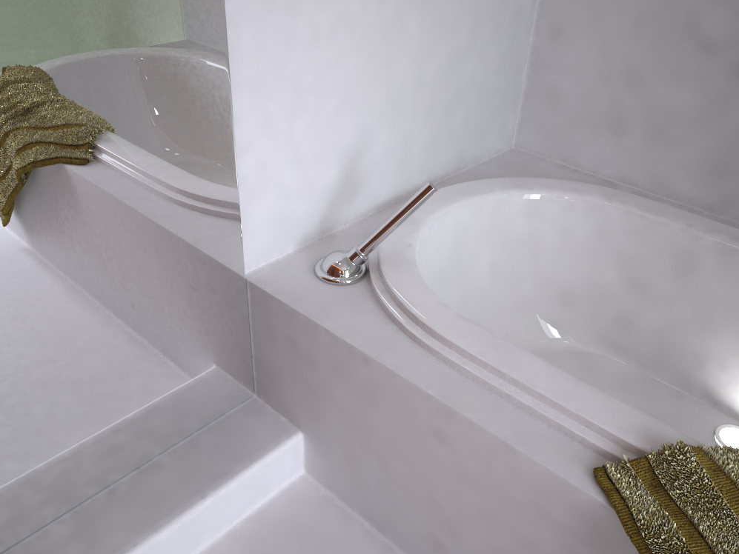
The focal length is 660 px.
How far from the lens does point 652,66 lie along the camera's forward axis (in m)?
1.66

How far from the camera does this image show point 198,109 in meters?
1.10

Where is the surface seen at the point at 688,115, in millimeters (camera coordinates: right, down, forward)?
(798, -404, 1643)

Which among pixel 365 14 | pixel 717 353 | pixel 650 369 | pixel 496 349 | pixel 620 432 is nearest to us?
pixel 620 432

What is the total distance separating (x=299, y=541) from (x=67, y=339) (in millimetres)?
630

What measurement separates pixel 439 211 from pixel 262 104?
539mm

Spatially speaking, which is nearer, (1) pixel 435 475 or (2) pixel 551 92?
(1) pixel 435 475

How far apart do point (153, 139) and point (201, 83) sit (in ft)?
0.41

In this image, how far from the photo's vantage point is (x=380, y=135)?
1523mm

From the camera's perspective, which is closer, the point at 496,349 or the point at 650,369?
the point at 496,349

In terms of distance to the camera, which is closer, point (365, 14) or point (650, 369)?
point (365, 14)

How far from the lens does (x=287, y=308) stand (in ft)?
4.24

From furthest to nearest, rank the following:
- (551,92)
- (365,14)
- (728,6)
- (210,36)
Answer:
1. (551,92)
2. (728,6)
3. (365,14)
4. (210,36)

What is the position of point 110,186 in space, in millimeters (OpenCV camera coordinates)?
(-409, -143, 1036)

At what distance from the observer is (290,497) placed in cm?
145

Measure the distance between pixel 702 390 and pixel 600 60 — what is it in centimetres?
89

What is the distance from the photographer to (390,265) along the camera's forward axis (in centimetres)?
136

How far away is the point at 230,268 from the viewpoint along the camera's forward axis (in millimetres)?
1303

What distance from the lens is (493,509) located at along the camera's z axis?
43.0 inches

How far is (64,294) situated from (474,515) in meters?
0.78

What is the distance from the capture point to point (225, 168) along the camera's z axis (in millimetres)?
1194

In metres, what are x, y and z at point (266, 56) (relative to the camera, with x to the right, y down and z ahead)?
(-0.19, -0.40, 1.19)

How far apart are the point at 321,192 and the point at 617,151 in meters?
0.88
